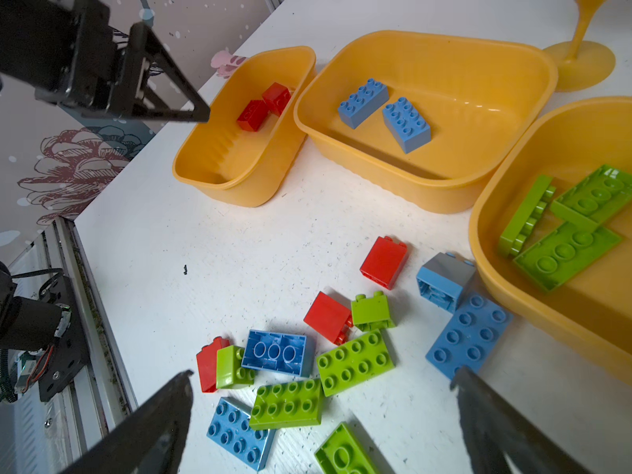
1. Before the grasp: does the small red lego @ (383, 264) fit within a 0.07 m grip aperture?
Yes.
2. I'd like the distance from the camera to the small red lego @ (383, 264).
0.253 m.
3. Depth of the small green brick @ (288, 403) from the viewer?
0.223 m.
